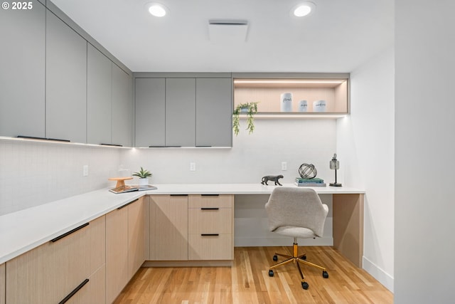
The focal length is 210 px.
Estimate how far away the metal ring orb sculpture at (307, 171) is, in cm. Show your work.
Edge pixels: (298, 171), (317, 171)
Physical size ≈ 26.8 cm
Apparent size = 317 - 298 = 19 px
Distance from the camera = focal length · physical size / apparent size = 210 · 26.8 / 19 = 296.2 cm
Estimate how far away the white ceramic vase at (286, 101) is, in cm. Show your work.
Edge pixels: (286, 92), (286, 112)
Physical size ≈ 25.9 cm
Apparent size = 112 - 92 = 20 px
Distance from the camera = focal length · physical size / apparent size = 210 · 25.9 / 20 = 271.9 cm
